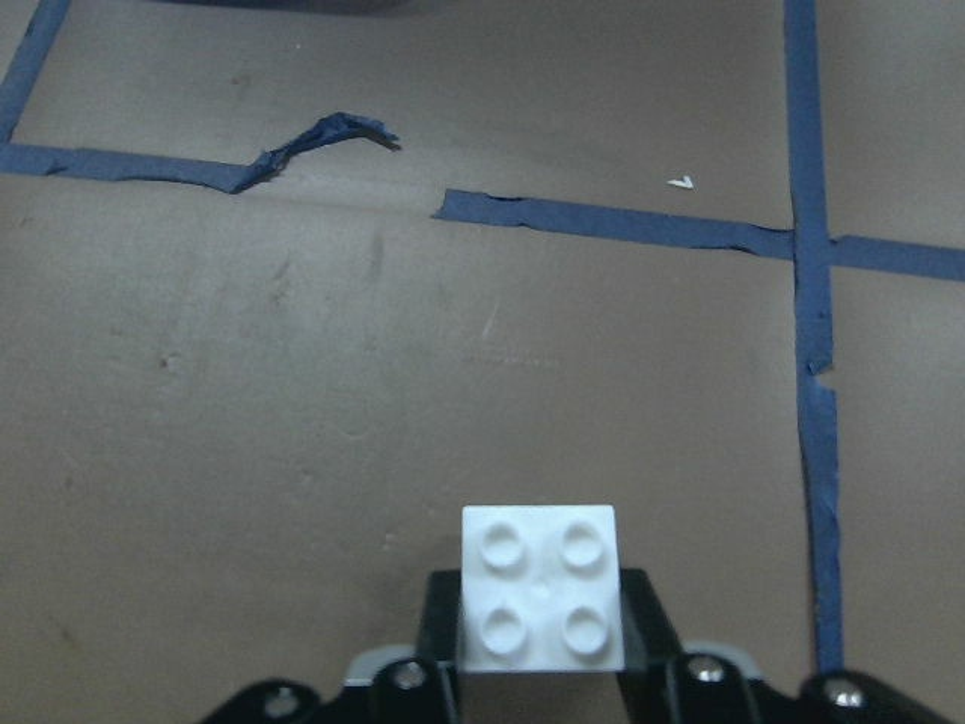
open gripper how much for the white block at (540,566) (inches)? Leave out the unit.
1.2

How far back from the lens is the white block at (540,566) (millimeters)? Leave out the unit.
142

